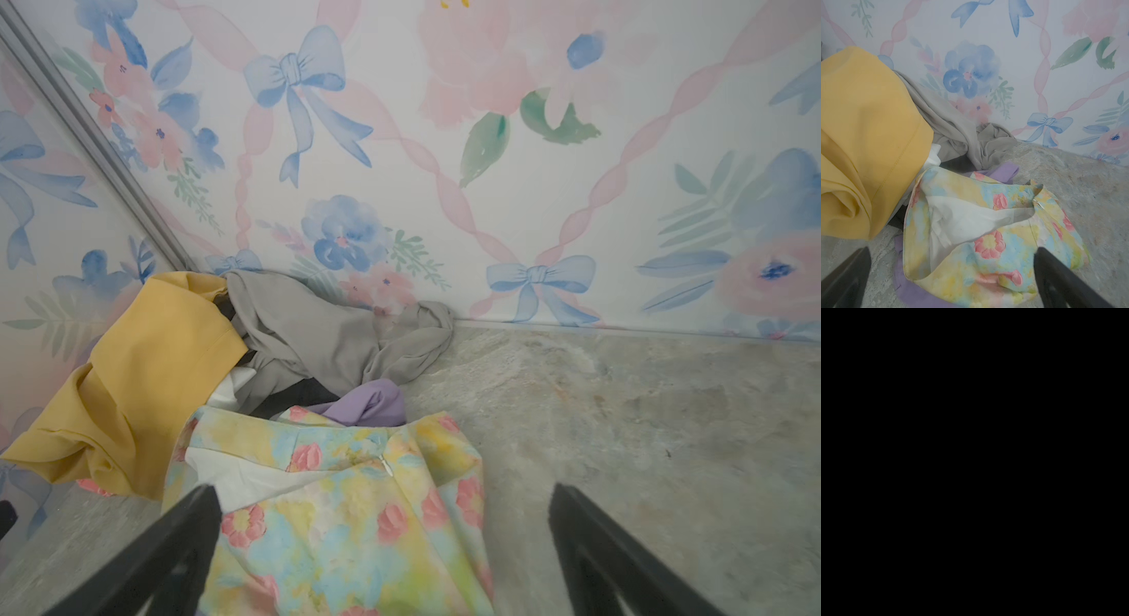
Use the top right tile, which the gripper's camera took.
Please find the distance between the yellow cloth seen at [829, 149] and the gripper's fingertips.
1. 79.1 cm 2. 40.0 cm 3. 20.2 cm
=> 3
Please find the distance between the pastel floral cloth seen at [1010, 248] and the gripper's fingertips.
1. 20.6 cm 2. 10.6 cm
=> 1
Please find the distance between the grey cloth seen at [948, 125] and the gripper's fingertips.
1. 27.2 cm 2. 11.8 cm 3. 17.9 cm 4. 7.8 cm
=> 1
